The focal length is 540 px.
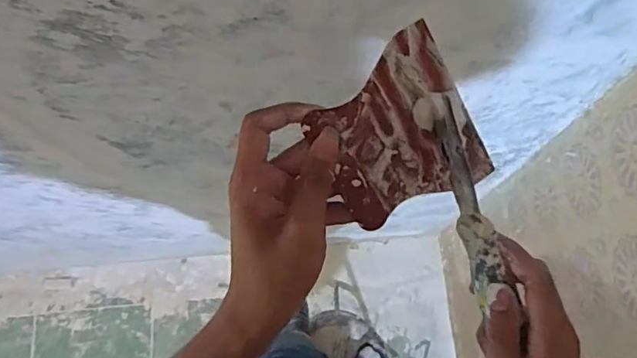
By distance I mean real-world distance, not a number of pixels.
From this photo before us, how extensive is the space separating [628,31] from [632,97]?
0.131 metres

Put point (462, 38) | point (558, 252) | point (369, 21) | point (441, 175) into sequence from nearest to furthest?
point (441, 175), point (369, 21), point (462, 38), point (558, 252)

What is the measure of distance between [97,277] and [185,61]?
71.30 inches

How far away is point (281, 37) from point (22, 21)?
19.3cm

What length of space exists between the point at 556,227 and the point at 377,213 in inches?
23.95

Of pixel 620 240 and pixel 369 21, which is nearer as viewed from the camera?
pixel 369 21

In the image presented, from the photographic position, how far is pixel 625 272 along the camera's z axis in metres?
0.640

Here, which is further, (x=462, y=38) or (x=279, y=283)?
(x=462, y=38)

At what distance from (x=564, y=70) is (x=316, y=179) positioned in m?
0.371

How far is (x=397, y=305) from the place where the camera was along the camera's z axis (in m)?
1.987

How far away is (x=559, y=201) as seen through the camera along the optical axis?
2.741 feet

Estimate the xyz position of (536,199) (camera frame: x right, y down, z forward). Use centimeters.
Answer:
(39.4, 3.7, 93.6)

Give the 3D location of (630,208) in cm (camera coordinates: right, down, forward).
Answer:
(37.4, 3.5, 61.5)

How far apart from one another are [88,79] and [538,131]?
0.606 metres

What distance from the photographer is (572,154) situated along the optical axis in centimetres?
75.6

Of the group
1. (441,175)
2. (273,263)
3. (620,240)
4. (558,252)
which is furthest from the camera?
(558,252)

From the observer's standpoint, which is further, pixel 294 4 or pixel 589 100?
pixel 589 100

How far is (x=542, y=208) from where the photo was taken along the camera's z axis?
913 mm

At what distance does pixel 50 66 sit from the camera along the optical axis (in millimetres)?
482

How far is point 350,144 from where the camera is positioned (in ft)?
1.157

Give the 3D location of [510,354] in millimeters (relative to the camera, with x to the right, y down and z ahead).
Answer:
(125, 113, 344)

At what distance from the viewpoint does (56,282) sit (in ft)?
6.927

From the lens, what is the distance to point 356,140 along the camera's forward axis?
0.353m
